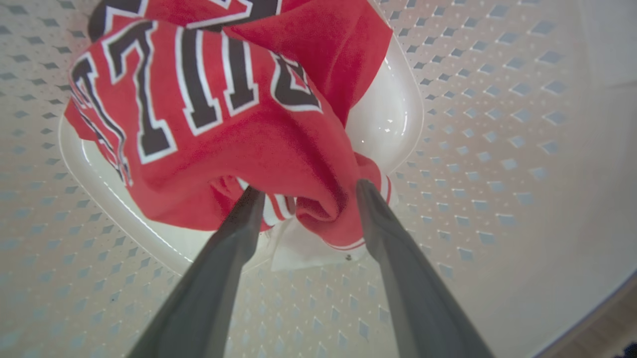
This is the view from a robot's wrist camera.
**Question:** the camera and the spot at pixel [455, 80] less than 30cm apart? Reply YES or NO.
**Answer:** YES.

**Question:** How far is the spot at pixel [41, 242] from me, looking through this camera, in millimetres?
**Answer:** 131mm.

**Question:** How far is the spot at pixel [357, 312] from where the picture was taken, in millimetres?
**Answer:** 136mm.

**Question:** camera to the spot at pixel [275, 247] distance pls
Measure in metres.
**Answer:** 0.216m.

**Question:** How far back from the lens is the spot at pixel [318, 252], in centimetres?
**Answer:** 18.7cm.

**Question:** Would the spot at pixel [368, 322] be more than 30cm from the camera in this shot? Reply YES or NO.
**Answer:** NO.

